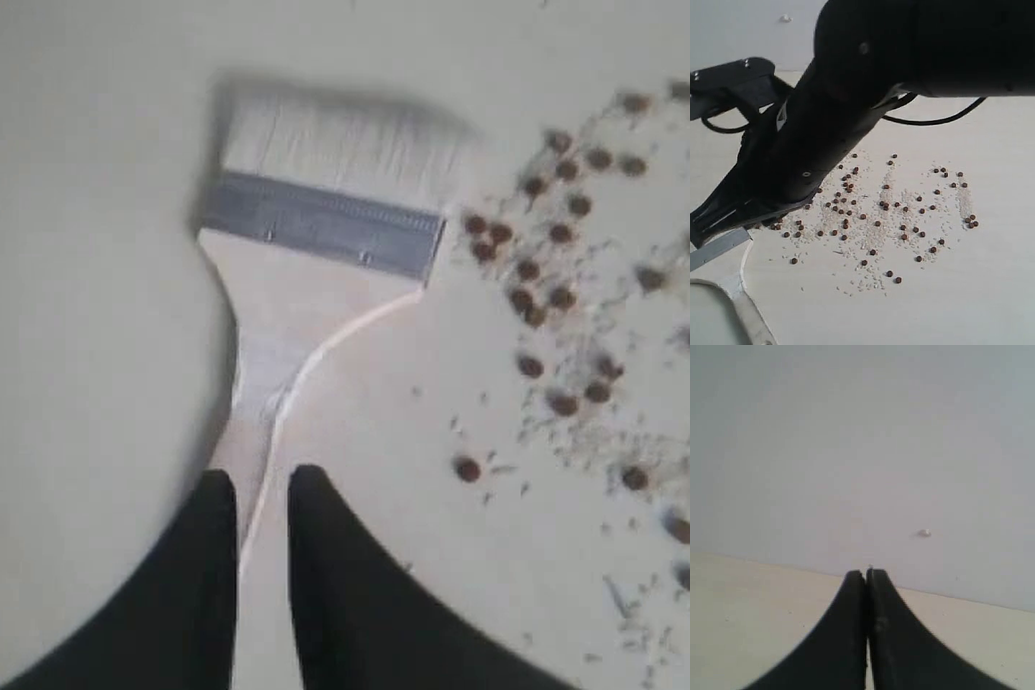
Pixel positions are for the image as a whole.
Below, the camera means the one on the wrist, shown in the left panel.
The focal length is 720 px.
Where does the beans at column 562, row 298 sit, left or right, with respect to the gripper? right
To reach the paint brush at column 318, row 235, how far do I go left or right, up or down, forward or back? (in centimetres) Positive means right and up and forward. (+2.8, +0.6, +17.8)
What's the depth of the beans at column 562, row 298 in this frame? (in centimetres) 26.2
